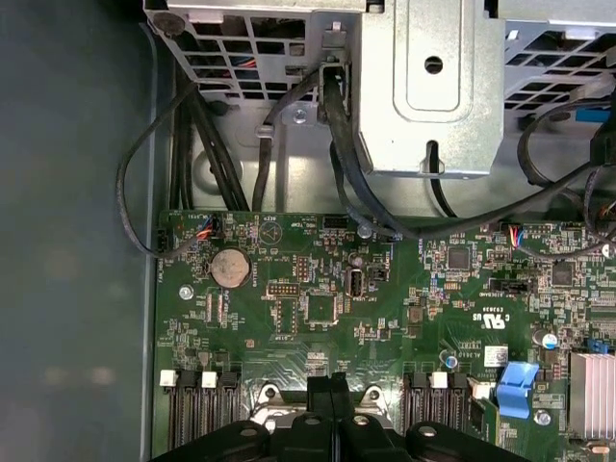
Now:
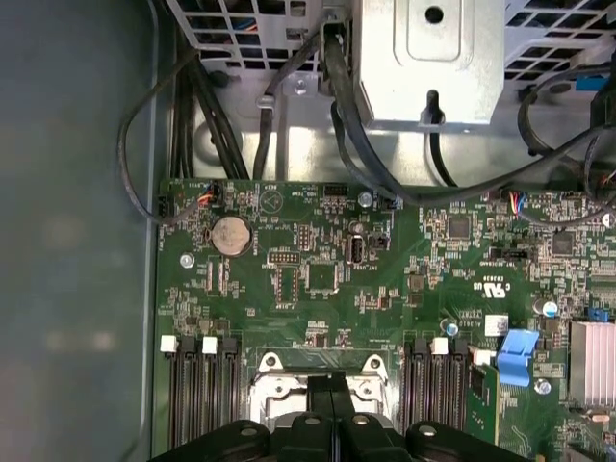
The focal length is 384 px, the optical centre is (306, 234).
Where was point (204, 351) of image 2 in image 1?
[203, 385]
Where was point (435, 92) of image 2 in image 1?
[435, 143]
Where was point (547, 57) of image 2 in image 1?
[546, 90]
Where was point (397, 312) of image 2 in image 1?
[396, 343]
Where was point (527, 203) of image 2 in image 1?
[527, 234]
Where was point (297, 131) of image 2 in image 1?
[297, 160]
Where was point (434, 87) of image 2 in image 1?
[434, 137]
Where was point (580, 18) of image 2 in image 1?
[579, 59]
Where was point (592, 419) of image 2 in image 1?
[592, 450]
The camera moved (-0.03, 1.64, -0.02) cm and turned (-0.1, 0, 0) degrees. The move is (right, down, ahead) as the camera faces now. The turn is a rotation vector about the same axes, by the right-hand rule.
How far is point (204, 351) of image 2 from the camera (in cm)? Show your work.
Same point in image 1: (203, 385)
Lens distortion: small
With the camera's turn undone = (203, 385) rotated by (0.1, 0, 0) degrees = (203, 384)
Parallax in y = 384 - 351 = 33 px
Pixels from centre = 384 - 234 = 150 px
Depth = (focal length * move down - pixels from centre * move ahead) / parallax = (384 * 1.64 - 150 * (-0.02)) / 33 = (629.76 - (-3)) / 33 = 632.76 / 33 = 19.2 cm
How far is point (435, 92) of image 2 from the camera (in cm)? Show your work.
Same point in image 1: (435, 143)
Lens distortion: small
With the camera's turn undone = (435, 143) rotated by (0.1, 0, 0) degrees = (435, 142)
Parallax in y = 142 - 92 = 50 px
Pixels from centre = 142 - 234 = -92 px
Depth = (focal length * move down - pixels from centre * move ahead) / parallax = (384 * 1.64 - (-92) * (-0.02)) / 50 = (629.76 - 1.84) / 50 = 627.92 / 50 = 12.6 cm
